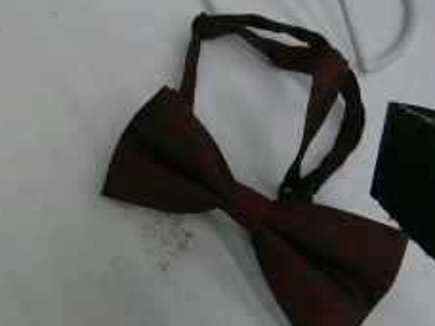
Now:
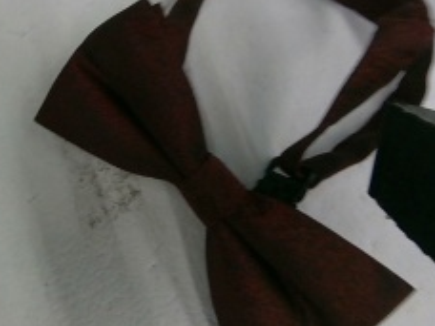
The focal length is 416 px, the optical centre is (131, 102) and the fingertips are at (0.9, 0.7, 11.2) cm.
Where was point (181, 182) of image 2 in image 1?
[223, 203]
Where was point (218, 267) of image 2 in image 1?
[270, 263]
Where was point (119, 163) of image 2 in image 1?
[172, 208]
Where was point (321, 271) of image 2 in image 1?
[343, 239]
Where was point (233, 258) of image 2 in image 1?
[279, 249]
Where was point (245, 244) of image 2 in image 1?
[284, 238]
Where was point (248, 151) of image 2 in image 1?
[261, 183]
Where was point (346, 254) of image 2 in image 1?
[354, 222]
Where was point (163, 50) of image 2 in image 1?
[186, 115]
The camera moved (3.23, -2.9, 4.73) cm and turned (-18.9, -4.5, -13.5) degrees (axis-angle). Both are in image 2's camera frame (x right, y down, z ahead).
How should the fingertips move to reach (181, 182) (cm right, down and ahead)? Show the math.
Match in image 1: (223, 203)
Lens distortion: small
Without the rotation = (223, 203) rotated by (18.9, 4.5, 13.5) degrees = (244, 88)
Parallax in y = 88 - 182 = -94 px
Pixels from centre = 88 - 102 = -14 px
Depth = (focal length * move down - pixels from centre * move ahead) / parallax = (416 * (-2.9) - (-14) * 4.73) / (-94) = (-1206.4 - (-66.22)) / (-94) = -1140.18 / (-94) = 12.1 cm
Right of the camera = (x - centre x) * depth / focal length = (181 - 131) * 12.1 / 416 = 1.5 cm
Down from the camera = (y - centre y) * depth / focal length = (182 - 102) * 12.1 / 416 = 2.3 cm
From the fingertips = (right, down, depth) - fingertips = (1.5, 2.3, 12.1) - (0.9, 0.7, 11.2) = (0.6, 1.6, 0.9) cm
Is that point where the fingertips would close? no
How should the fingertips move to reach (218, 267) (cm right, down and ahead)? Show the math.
Match in image 1: (270, 263)
Lens distortion: small
Without the rotation = (270, 263) rotated by (18.9, 4.5, 13.5) degrees = (271, 151)
Parallax in y = 151 - 267 = -116 px
Pixels from centre = 151 - 102 = 49 px
Depth = (focal length * move down - pixels from centre * move ahead) / parallax = (416 * (-2.9) - 49 * 4.73) / (-116) = (-1206.4 - 231.77) / (-116) = -1438.17 / (-116) = 12.4 cm
Right of the camera = (x - centre x) * depth / focal length = (218 - 131) * 12.4 / 416 = 2.6 cm
Down from the camera = (y - centre y) * depth / focal length = (267 - 102) * 12.4 / 416 = 4.9 cm
From the fingertips = (right, down, depth) - fingertips = (2.6, 4.9, 12.4) - (0.9, 0.7, 11.2) = (1.7, 4.2, 1.2) cm
Is that point where the fingertips would close? no
